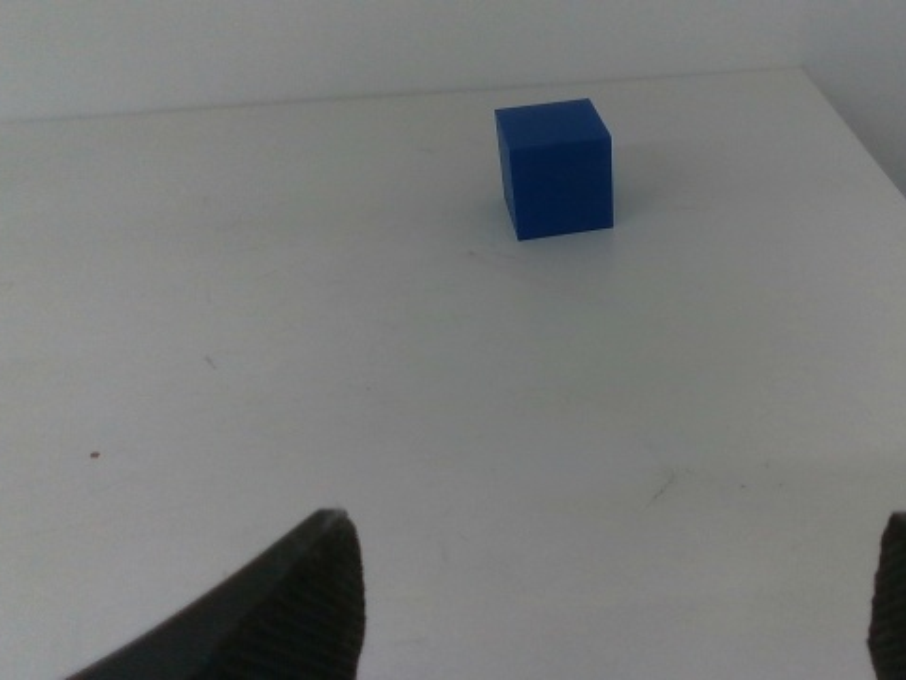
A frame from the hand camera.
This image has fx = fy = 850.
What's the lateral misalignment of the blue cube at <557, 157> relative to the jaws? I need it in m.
0.017 m to the left
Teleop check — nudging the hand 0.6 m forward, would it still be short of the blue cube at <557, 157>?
No
